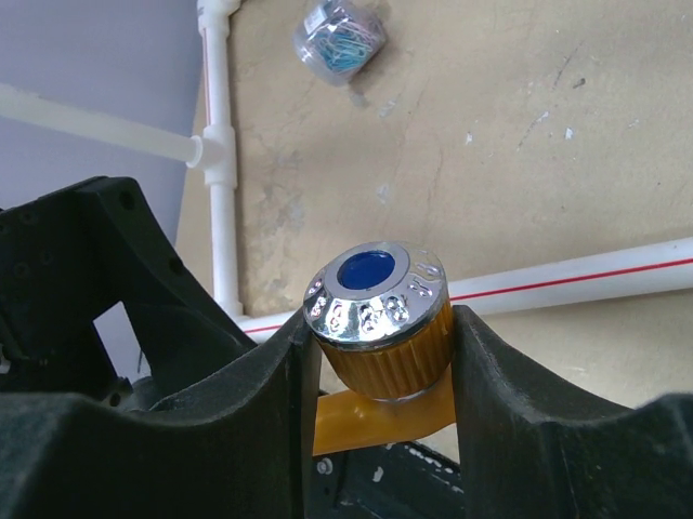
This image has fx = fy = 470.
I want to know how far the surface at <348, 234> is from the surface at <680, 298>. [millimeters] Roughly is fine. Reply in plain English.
The actual distance between the surface at <348, 234> and the surface at <680, 298> is close to 251 mm.

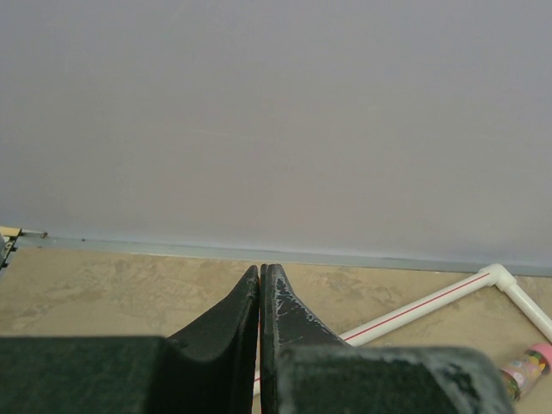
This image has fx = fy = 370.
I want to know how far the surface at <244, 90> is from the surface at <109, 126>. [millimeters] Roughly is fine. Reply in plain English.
The actual distance between the surface at <244, 90> and the surface at <109, 126> is close to 172 mm.

